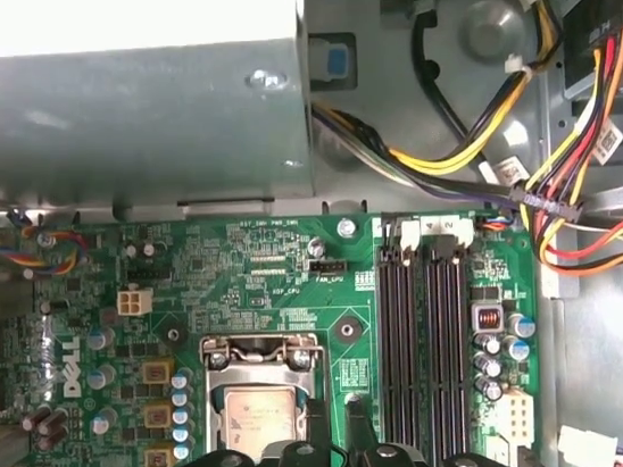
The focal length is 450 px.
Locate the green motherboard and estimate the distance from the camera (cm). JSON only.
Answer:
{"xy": [225, 299], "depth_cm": 19.4}

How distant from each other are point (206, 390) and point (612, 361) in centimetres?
18.4

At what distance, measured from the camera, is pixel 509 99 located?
0.470 feet

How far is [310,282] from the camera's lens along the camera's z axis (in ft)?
0.63

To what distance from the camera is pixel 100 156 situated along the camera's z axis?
4.33 inches

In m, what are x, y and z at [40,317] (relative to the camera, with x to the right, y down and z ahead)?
(-0.120, 0.037, 0.194)

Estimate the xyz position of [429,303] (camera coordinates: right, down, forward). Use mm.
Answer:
(49, 29, 186)

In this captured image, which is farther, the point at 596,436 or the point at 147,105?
the point at 596,436

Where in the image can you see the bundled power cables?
(455, 165)

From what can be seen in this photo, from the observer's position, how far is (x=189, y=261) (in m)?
0.20

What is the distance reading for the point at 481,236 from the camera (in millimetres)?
192

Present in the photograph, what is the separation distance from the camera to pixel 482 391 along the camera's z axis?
0.602ft

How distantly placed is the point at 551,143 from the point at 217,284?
0.16m

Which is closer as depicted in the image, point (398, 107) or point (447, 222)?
point (447, 222)

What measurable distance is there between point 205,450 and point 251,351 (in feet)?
0.15

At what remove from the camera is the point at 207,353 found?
0.620 ft

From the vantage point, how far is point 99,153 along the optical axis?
0.11 meters

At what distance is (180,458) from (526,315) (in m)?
0.16

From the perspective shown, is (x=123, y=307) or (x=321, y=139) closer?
(x=123, y=307)
